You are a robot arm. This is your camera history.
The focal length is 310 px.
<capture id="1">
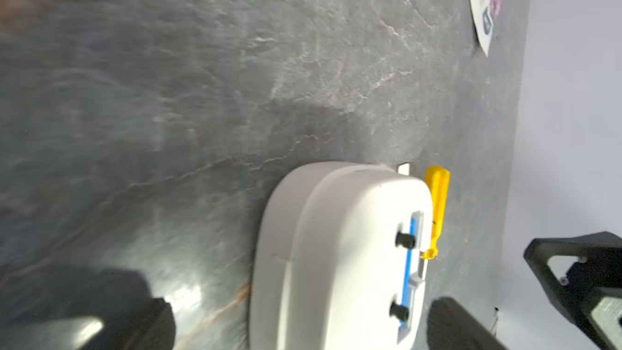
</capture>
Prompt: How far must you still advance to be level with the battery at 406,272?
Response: Ignoring sideways offset, the battery at 406,272 is ahead of the fingertips along the gripper's pointing direction by 1.6 inches.

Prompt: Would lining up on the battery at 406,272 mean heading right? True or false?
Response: true

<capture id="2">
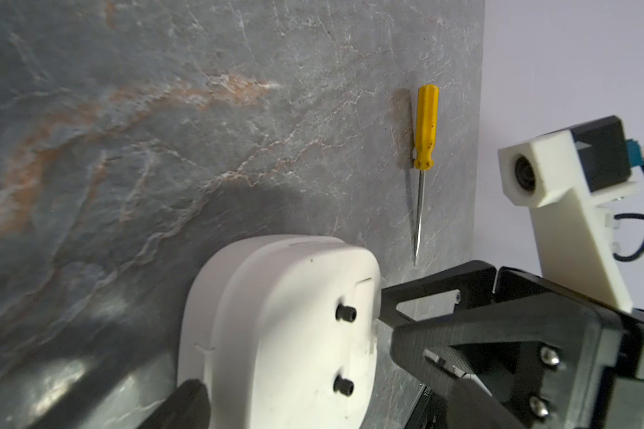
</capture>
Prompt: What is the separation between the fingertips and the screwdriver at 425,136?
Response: Right now, the screwdriver at 425,136 is 9.2 inches from the gripper tips.

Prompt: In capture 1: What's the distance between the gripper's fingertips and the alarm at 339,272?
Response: The separation between the fingertips and the alarm at 339,272 measures 0.8 inches.

